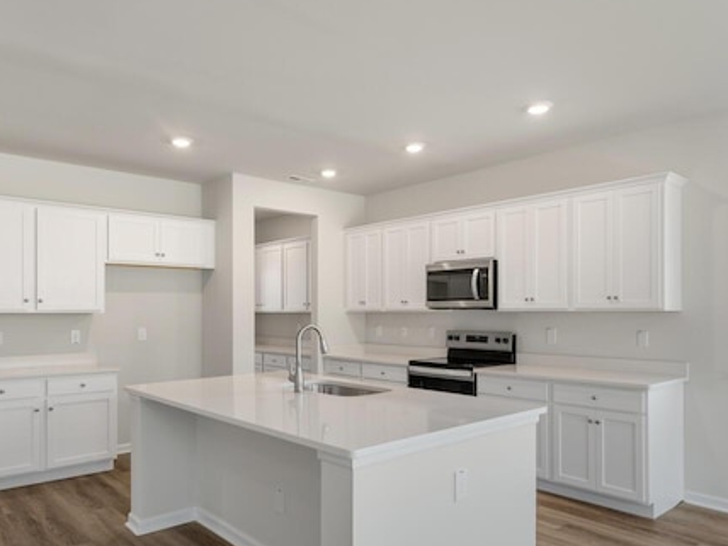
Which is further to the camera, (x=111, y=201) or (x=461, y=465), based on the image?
(x=111, y=201)

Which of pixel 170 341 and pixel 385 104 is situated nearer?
pixel 385 104

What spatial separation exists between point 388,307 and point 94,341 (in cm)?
274

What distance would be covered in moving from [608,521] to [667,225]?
1.95m

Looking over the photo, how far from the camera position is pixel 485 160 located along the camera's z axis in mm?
5153

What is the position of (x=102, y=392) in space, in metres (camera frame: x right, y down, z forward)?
(-2.12, 0.97, 4.69)

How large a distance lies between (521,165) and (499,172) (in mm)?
238

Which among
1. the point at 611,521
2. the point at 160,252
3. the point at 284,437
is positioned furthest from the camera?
the point at 160,252

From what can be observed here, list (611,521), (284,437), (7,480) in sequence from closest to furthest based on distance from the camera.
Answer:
(284,437) < (611,521) < (7,480)

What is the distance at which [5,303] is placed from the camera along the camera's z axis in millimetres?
4437

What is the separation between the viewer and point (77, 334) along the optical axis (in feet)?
16.7

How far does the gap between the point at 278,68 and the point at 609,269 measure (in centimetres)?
259

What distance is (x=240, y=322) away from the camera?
540cm

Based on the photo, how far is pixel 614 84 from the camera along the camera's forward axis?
344 cm

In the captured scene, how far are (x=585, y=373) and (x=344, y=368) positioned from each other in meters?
2.38

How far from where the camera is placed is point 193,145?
4639 millimetres

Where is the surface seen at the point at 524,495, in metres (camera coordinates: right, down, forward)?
(0.74, 1.03, 2.63)

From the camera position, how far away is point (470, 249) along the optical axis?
504 centimetres

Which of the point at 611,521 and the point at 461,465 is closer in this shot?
the point at 461,465

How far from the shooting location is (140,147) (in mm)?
4662

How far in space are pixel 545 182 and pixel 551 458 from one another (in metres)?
2.23

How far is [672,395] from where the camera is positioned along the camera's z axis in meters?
3.87

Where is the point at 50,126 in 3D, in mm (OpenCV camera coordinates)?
(-2176, -1005, 4147)
